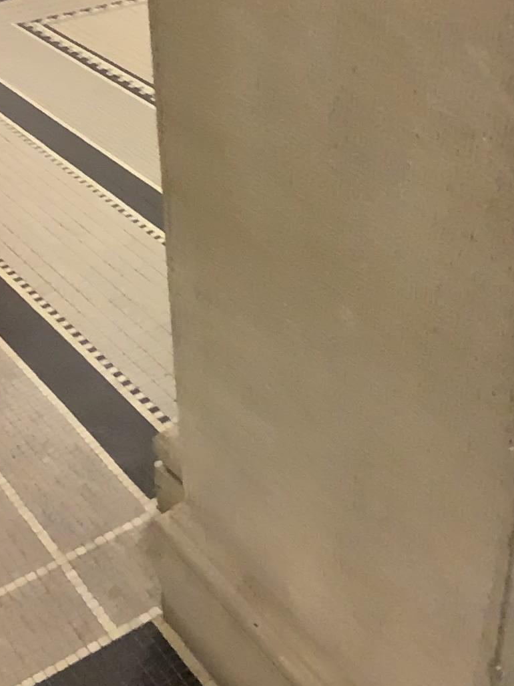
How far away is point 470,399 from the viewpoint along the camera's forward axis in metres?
1.03

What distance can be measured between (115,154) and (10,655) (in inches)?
77.5

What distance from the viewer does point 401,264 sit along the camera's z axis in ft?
3.41

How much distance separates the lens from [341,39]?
3.23 ft

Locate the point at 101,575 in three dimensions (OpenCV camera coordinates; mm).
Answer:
(-284, 418, 1975)

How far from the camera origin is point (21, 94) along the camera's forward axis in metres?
3.84

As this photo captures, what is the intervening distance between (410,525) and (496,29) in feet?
1.92

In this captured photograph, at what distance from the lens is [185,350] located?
1.50 m

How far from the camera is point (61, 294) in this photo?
8.90 feet

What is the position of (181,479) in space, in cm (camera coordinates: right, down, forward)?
(-12, 21, 168)

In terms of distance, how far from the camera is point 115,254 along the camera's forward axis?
2.88 m

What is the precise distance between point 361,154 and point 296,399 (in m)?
0.38

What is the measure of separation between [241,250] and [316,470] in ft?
0.94

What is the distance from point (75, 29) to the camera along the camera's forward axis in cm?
431

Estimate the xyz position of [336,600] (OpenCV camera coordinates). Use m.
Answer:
(0.10, 0.33, 1.41)

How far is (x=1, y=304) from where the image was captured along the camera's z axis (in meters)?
2.72
